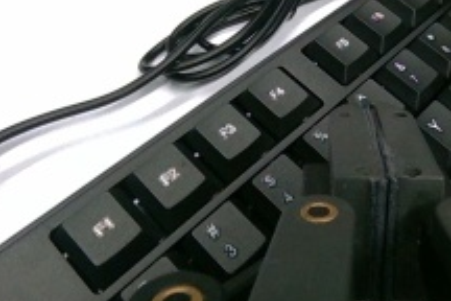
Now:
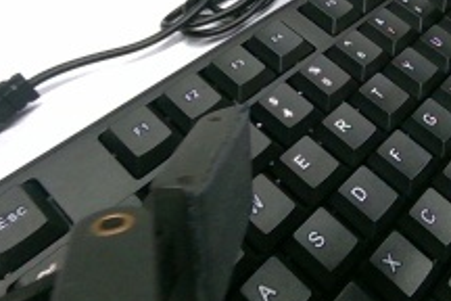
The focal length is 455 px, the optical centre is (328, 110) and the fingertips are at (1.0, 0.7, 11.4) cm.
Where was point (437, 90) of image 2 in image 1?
out of view
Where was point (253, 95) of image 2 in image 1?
[244, 172]
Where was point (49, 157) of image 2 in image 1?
out of view
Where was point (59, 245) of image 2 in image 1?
out of view
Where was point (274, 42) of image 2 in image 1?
[272, 100]
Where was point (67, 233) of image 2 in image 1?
out of view
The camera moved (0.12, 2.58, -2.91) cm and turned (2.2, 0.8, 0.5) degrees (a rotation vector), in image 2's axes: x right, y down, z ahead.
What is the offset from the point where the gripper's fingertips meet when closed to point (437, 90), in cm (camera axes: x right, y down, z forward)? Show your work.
In image 1: out of view, so can't triangulate
Depth ≈ 16.3 cm
Right of the camera = (x − centre x) × depth / focal length = (437 − 328) × 16.3 / 455 = 3.9 cm
Down from the camera = (y − centre y) × depth / focal length = (90 − 110) × 16.3 / 455 = -0.7 cm
Offset = (right, down, depth) − fingertips = (3.9, -0.7, 16.3) − (1.0, 0.7, 11.4) = (2.9, -1.4, 4.9) cm
Would the fingertips close on that exact spot? no
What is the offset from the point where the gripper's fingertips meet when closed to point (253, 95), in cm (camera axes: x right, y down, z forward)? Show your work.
In image 1: (244, 172)
Lens distortion: small
Corrected for the turn = (244, 172) rotated by (-2.2, -0.8, -0.5) degrees = (238, 191)
Parallax in y = 191 − 95 = 96 px
Pixels from centre = 191 − 110 = 81 px
Depth = (focal length × move down − pixels from centre × move ahead) / parallax = (455 × 2.58 − 81 × (-2.91)) / 96 = (1173.9 − (-235.71)) / 96 = 1409.61 / 96 = 14.7 cm
Right of the camera = (x − centre x) × depth / focal length = (253 − 328) × 14.7 / 455 = -2.4 cm
Down from the camera = (y − centre y) × depth / focal length = (95 − 110) × 14.7 / 455 = -0.5 cm
Offset = (right, down, depth) − fingertips = (-2.4, -0.5, 14.7) − (1.0, 0.7, 11.4) = (-3.4, -1.2, 3.3) cm
Would the fingertips close on that exact spot? no
